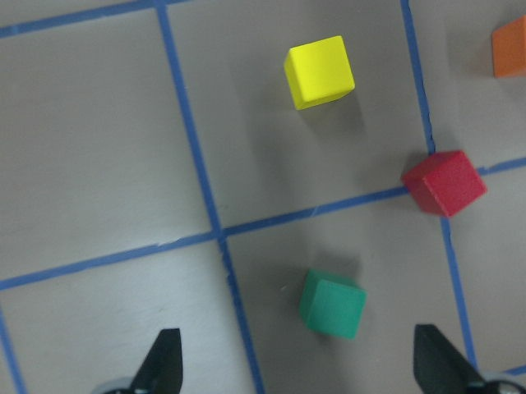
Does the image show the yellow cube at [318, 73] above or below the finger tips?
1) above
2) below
1
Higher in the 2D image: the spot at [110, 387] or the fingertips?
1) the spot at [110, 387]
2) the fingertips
2
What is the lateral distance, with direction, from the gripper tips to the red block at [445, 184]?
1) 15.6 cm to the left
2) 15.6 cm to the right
2
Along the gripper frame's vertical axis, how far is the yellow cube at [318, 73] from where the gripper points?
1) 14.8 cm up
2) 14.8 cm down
1
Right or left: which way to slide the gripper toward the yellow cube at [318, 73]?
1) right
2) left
1
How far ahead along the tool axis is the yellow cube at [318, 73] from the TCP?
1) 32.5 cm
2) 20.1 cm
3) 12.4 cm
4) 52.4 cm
2
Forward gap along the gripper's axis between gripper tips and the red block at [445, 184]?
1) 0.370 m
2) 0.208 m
2
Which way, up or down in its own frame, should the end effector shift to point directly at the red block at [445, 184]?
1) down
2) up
2
